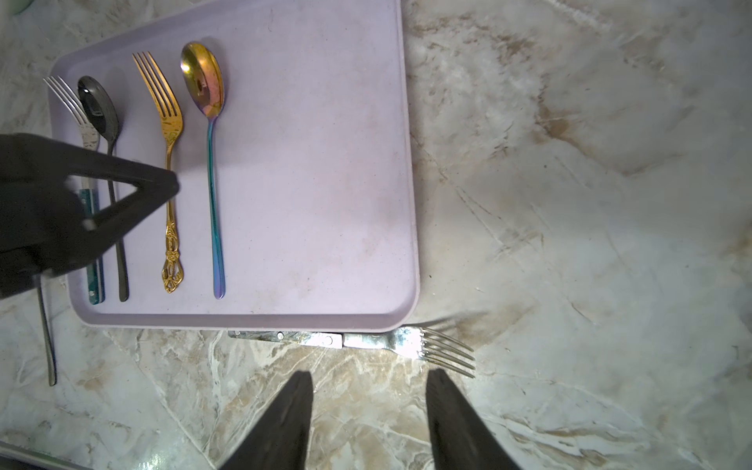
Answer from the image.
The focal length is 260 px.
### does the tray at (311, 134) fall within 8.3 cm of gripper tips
no

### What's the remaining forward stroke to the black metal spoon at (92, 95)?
about 22 cm

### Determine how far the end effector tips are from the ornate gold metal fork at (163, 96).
about 30 cm

